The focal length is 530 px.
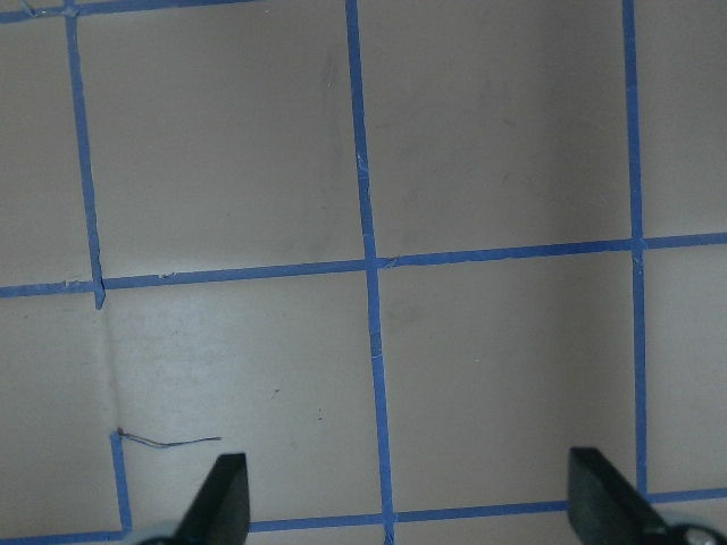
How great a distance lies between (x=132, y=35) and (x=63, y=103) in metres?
0.09

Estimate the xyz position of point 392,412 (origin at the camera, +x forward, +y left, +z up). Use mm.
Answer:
(487, -24, -129)

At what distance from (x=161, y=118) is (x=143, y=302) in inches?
6.47

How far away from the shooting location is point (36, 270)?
18.72 inches

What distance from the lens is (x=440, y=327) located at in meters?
0.48

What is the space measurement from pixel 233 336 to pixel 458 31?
0.33 meters

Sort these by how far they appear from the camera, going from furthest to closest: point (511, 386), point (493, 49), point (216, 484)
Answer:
point (511, 386) > point (493, 49) > point (216, 484)

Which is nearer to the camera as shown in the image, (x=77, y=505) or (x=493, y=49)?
(x=493, y=49)

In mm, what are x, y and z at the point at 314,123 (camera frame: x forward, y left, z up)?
(462, 45, 131)

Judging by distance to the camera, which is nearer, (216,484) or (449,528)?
(216,484)

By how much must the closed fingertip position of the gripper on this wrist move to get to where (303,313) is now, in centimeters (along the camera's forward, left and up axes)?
(31.9, 6.8, 2.0)

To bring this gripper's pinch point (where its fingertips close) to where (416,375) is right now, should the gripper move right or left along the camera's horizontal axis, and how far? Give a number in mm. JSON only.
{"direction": "right", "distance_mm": 34}

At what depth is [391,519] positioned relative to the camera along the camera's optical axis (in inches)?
19.58

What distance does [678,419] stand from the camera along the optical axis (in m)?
0.49

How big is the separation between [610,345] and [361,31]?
1.169 ft

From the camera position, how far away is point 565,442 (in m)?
0.49

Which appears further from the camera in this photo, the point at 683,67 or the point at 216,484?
the point at 683,67

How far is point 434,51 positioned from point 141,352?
0.37m

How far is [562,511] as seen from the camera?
49.6cm

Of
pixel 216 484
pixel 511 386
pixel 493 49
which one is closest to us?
pixel 216 484

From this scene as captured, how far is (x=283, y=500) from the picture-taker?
496 millimetres

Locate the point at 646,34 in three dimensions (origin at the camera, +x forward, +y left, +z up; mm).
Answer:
(454, -242, 206)

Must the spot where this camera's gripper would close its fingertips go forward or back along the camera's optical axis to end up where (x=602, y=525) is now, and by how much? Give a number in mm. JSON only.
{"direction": "back", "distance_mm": 36}

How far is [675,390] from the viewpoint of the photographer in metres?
0.48

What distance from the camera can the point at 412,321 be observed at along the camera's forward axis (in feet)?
1.57

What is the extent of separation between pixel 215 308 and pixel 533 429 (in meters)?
0.31

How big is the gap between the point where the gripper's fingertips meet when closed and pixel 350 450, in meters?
0.35
